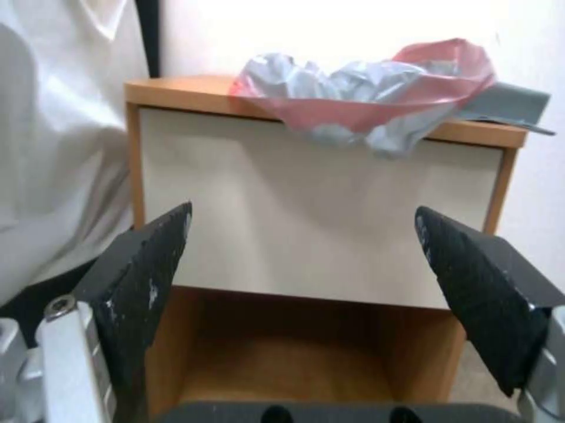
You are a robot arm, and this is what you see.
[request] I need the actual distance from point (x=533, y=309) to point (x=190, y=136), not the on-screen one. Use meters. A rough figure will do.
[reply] Just about 0.27 m.
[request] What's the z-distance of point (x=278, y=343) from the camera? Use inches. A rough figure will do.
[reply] I'd estimate 23 in.
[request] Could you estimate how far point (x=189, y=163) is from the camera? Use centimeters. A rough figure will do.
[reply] 28 cm, roughly.
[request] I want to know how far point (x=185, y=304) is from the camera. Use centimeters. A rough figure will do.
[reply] Roughly 50 cm.
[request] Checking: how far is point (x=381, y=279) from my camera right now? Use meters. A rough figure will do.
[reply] Point (x=381, y=279) sits about 0.31 m away.
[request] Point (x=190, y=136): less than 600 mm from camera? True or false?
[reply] true
